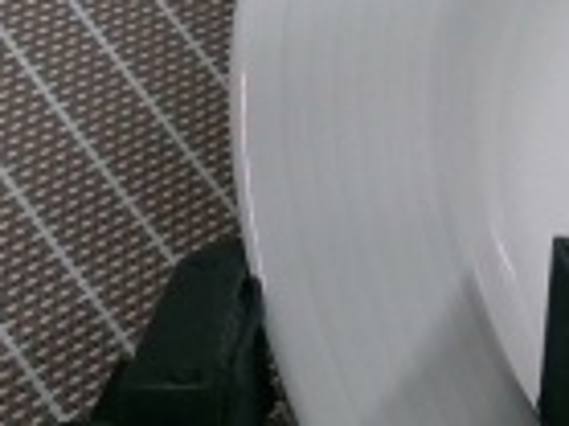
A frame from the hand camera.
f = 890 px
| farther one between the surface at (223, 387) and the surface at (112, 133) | The surface at (112, 133). |
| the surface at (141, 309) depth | 129 mm. |
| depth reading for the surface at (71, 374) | 123 mm. |
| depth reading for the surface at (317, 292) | 93 mm. |
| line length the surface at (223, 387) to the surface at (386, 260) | 29 mm. |
